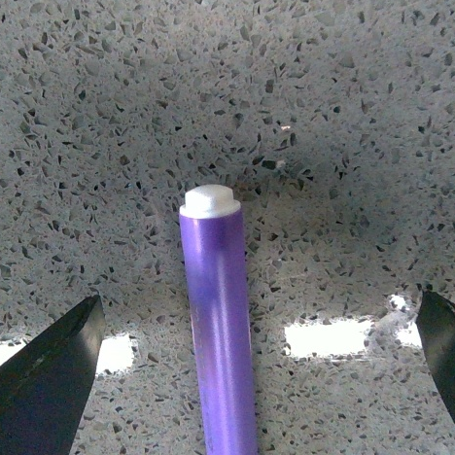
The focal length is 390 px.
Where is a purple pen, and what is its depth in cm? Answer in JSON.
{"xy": [212, 217], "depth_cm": 9.2}
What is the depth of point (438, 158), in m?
0.10
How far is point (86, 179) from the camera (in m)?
0.10
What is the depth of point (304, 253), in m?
0.11
